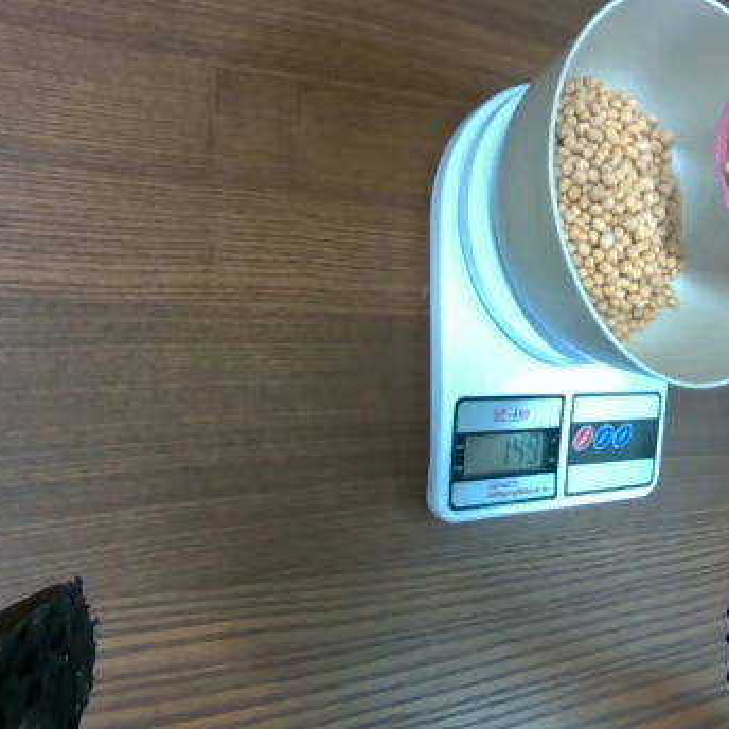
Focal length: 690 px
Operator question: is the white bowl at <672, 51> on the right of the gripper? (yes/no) Yes
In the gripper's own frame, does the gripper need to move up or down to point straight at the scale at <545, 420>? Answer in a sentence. It's down in the gripper's frame.
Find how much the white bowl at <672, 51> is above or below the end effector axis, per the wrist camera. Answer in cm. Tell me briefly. 7.1 cm up relative to the gripper axis.
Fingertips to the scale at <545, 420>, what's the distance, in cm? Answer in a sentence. The scale at <545, 420> is 26.3 cm away.
